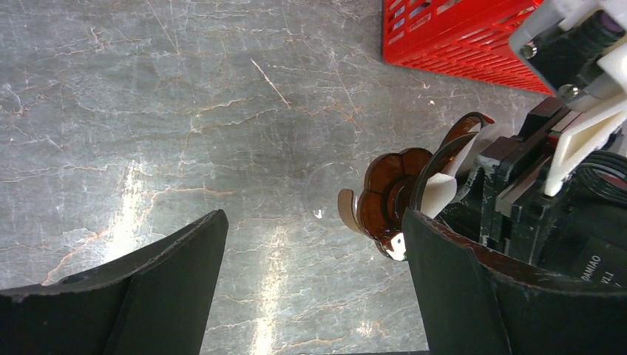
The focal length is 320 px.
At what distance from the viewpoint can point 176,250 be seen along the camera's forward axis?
3.77 inches

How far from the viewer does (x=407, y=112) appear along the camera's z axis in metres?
0.436

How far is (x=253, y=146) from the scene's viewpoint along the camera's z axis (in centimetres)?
35.9

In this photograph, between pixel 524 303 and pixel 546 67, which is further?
pixel 546 67

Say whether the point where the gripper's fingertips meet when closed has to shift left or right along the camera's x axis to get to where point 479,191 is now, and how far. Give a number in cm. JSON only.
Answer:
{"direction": "right", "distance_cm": 8.2}

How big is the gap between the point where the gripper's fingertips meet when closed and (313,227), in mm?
242

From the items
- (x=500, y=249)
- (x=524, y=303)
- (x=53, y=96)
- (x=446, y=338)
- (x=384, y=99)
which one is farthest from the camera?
(x=384, y=99)

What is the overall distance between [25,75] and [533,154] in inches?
15.45

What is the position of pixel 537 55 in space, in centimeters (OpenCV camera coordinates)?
(7.8, -4.4, 11.2)

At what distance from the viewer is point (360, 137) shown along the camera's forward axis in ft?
1.344

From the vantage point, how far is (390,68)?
1.393ft

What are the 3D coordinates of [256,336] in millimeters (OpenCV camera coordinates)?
(-71, 181, 363)

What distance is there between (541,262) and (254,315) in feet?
0.989

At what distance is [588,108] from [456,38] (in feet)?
0.713

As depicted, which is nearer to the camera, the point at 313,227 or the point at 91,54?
the point at 91,54

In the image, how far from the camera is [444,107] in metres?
0.460

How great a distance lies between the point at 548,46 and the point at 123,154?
0.339 m

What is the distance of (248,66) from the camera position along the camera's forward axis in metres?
0.355

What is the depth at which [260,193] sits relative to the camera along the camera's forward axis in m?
0.363

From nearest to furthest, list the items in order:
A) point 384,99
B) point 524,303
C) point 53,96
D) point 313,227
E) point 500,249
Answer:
point 524,303 → point 500,249 → point 53,96 → point 313,227 → point 384,99

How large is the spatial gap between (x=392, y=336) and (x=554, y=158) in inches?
14.95

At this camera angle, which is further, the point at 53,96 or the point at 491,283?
the point at 53,96

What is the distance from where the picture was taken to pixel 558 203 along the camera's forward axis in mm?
132

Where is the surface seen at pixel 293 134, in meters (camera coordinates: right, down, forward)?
(-0.030, -0.052, 0.376)

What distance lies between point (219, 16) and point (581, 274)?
1.220 feet

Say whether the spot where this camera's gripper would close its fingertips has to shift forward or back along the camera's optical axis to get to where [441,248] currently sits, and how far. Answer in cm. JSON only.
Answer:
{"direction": "back", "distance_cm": 4.5}

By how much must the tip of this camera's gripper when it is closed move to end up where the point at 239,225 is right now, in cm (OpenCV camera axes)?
(-8.6, 3.4, 20.5)
